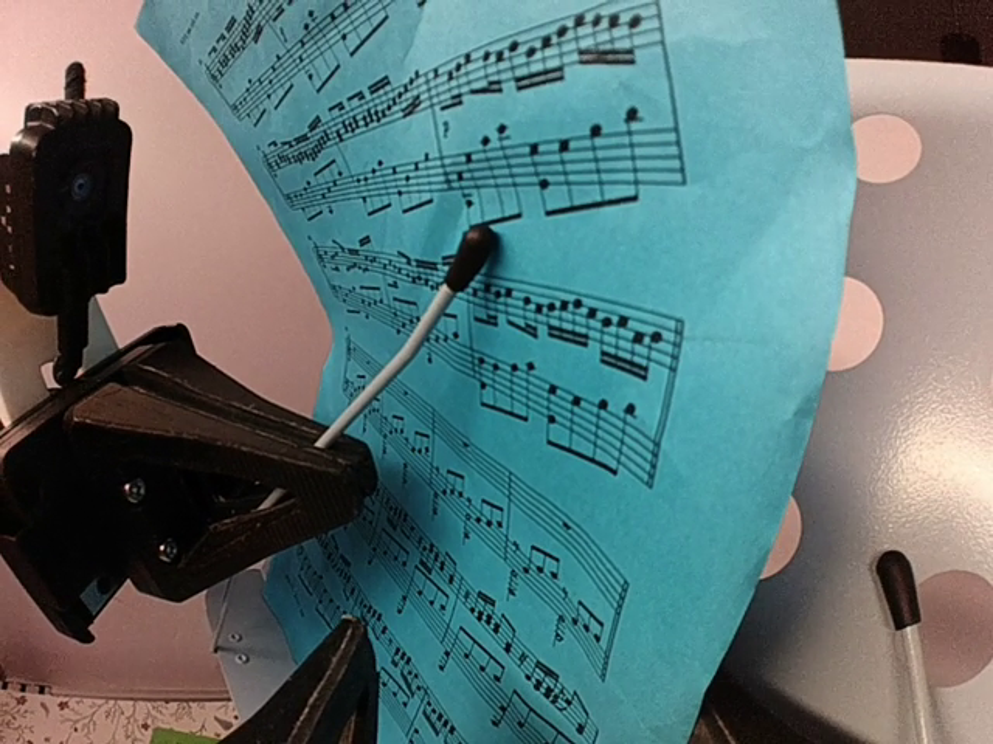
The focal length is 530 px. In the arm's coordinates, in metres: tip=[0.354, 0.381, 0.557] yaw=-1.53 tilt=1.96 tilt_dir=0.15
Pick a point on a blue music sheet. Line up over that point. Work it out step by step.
Blue music sheet: pixel (587, 445)
Spot straight below the gripper: (506, 639)
Gap right in the image: about 0.003 m
Gap up in the image: about -0.012 m (measured in the arm's xy plane; from this camera angle, the point appears above the landing spot)
Image right, in the arm's axes = (cos(yaw), sin(yaw)) = (cos(-1.53), sin(-1.53)) = (0.041, -0.999)
Image up, in the arm's axes = (-sin(yaw), cos(yaw)) = (0.999, 0.041)
Move = gap right * image right + gap up * image up = 0.003 * (0.041, -0.999) + (-0.012) * (0.999, 0.041) = (-0.012, -0.003) m
Goal = tip + move = (0.354, 0.381) + (-0.012, -0.003) = (0.342, 0.378) m
Distance to move = sqrt((-0.012)^2 + (-0.003)^2) = 0.012 m
Lined up before the move (within 0.02 m)? 0.012 < 0.02, so yes
